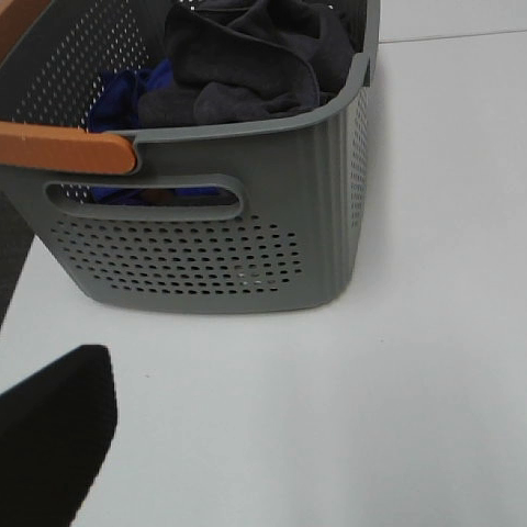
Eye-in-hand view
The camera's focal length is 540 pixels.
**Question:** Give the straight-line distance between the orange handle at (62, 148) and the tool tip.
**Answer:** approx 24.1 cm

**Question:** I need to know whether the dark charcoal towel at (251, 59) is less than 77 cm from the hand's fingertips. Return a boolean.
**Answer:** true

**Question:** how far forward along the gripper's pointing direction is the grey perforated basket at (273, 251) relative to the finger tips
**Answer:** Around 24.4 cm to go.

